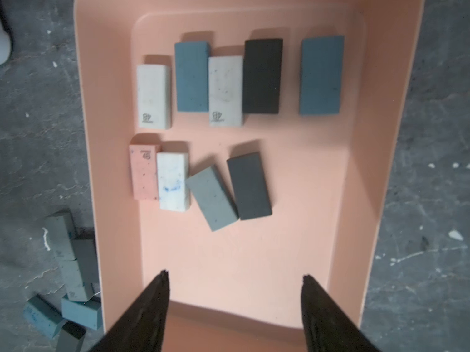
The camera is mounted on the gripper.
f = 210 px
[request] Counting pixel columns from the left edge, does the pink rectangular rubber eraser located at [143, 153] sit in a lower-numbered column than the dark eraser located at [261, 50]?
[reply] Yes.
[request] If the frame were rotated by one half-turn, where would the dark eraser located at [261, 50] sit relative to the pink rectangular rubber eraser located at [143, 153], left or right?
[reply] Left.
